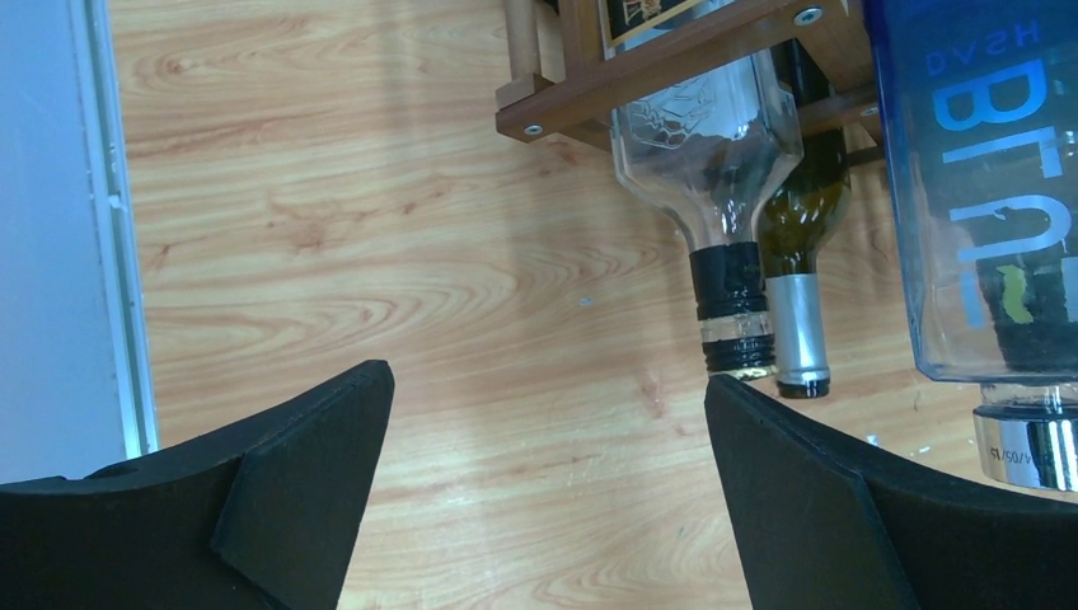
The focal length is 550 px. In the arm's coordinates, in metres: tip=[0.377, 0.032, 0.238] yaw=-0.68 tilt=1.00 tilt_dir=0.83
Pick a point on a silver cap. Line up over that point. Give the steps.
Silver cap: pixel (798, 319)
Spot straight below the gripper: (520, 378)
Offset right in the picture ≈ 0.149 m
Offset up in the picture ≈ 0.034 m
Picture right, in the arm's axes = (cos(yaw), sin(yaw)) = (cos(-0.68), sin(-0.68)) = (0.778, -0.629)
Picture up, in the arm's axes = (-sin(yaw), cos(yaw)) = (0.629, 0.778)
Move = offset right × picture right + offset up × picture up = 0.149 × (0.778, -0.629) + 0.034 × (0.629, 0.778) = (0.137, -0.067) m
Target = tip + move = (0.377, 0.032) + (0.137, -0.067) = (0.514, -0.035) m
Length of the move = √(0.137² + (-0.067)²) = 0.153 m
Lined up to begin with (within 0.02 m)? 0.153 ≥ 0.02, so no
